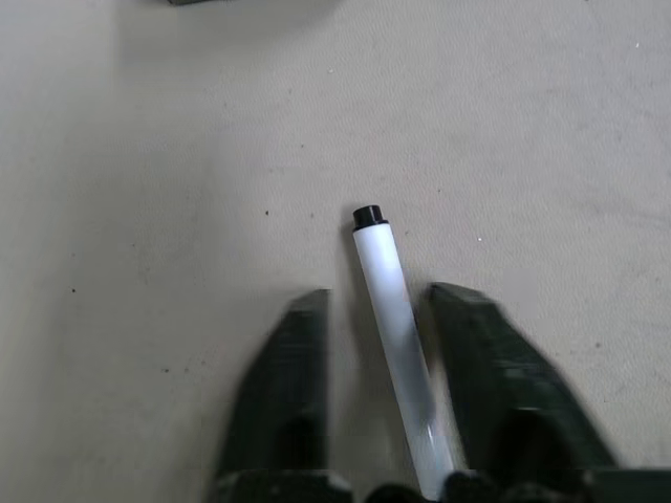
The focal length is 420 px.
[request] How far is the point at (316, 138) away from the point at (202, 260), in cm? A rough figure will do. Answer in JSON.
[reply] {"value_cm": 5}
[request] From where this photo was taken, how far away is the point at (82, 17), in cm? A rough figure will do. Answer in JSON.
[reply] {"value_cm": 12}
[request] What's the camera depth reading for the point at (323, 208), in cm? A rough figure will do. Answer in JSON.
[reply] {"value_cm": 11}
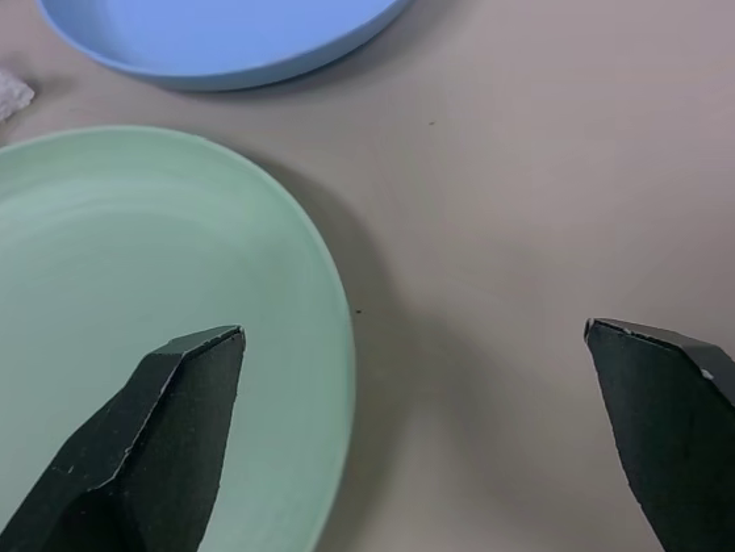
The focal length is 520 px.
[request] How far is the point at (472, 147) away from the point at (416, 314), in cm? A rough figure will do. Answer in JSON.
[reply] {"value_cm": 7}
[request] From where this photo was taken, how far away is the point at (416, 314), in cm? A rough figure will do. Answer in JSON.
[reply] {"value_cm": 16}
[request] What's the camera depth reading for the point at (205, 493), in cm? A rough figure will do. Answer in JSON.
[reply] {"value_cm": 8}
